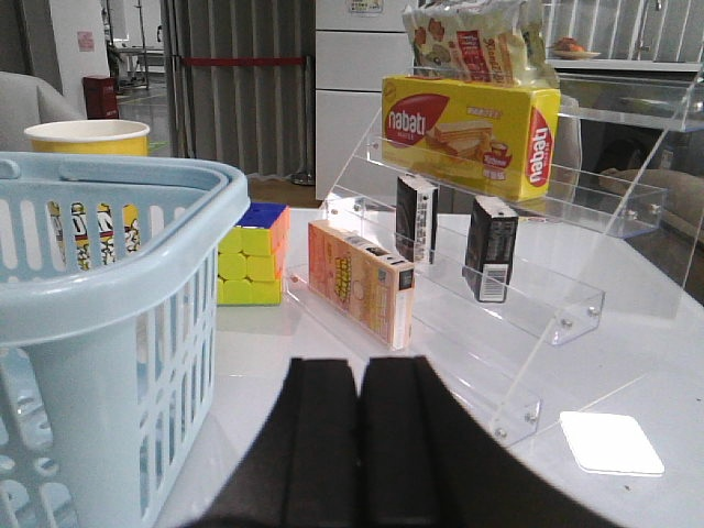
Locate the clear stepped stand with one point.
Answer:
(550, 308)

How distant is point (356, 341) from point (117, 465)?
288 millimetres

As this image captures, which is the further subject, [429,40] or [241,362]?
[429,40]

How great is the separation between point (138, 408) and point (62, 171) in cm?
21.4

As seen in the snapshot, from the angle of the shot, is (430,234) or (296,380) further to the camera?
(430,234)

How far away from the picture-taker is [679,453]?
0.392m

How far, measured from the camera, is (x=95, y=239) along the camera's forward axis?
0.404 m

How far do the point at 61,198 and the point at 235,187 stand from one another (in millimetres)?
152

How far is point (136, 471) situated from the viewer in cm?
27.4

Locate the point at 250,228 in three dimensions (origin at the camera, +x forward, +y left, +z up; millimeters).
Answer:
(549, 100, 23)

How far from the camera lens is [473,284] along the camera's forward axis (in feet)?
1.431

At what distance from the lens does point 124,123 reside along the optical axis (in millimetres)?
614

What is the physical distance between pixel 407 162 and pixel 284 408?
49.0 centimetres

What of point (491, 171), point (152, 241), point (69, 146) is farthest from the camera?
point (69, 146)

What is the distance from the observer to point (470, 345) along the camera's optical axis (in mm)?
520

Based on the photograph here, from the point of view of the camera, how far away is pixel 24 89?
1.581 metres

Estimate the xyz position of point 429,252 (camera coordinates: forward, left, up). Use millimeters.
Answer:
(504, -75, -1)

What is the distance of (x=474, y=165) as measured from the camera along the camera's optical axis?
0.488 meters
